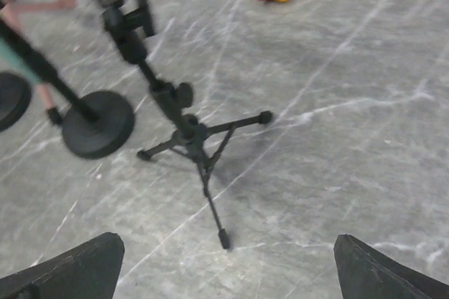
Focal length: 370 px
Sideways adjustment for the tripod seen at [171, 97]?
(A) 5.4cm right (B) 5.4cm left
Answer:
B
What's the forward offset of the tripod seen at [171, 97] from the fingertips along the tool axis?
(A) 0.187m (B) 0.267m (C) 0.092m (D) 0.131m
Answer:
A
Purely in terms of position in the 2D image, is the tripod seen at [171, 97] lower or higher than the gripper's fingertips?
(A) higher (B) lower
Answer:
A
